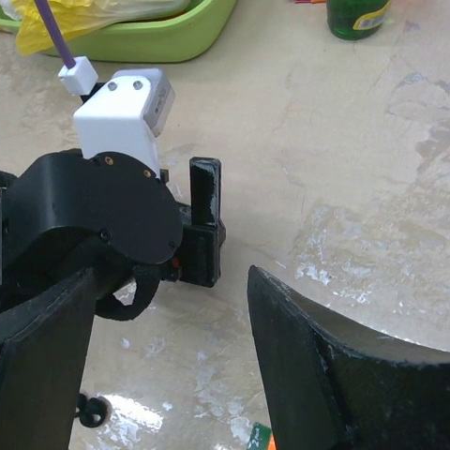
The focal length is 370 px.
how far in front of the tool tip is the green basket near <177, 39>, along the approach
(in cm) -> About 35.6 centimetres along the axis.
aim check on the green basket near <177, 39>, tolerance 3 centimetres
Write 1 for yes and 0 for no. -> 0
